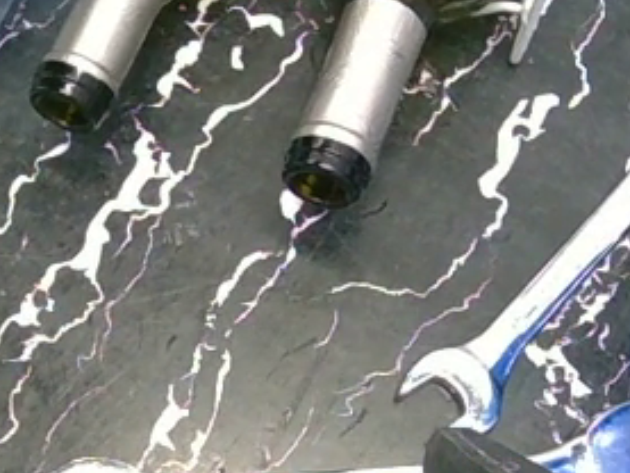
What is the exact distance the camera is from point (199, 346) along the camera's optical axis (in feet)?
1.124

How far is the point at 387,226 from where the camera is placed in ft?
1.211

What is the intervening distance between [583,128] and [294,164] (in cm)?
12.8

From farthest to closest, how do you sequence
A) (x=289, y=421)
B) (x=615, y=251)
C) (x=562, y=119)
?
1. (x=562, y=119)
2. (x=615, y=251)
3. (x=289, y=421)

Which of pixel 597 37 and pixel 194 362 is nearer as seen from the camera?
pixel 194 362

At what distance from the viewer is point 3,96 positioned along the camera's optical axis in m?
0.384

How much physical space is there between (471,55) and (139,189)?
141 mm

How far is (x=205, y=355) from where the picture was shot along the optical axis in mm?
341

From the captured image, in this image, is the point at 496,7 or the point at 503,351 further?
the point at 496,7

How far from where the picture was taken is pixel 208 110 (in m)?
0.387

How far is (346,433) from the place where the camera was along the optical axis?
333mm

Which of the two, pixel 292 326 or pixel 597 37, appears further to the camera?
pixel 597 37

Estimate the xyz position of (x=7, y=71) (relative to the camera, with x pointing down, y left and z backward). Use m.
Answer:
(-0.066, 0.124, -0.389)

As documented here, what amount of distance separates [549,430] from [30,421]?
0.174 m

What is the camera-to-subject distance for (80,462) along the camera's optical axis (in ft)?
1.050

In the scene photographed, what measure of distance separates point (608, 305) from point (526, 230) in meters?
0.038

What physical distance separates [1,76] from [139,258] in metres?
0.101

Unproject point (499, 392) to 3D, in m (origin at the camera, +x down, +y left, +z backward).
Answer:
(0.053, -0.060, -0.341)

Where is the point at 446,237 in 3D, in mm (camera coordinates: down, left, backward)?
(1, -46, -368)

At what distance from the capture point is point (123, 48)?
342mm

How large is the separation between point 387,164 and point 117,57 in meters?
0.109

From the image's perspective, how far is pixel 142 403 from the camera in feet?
1.089

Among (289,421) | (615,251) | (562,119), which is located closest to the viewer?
(289,421)
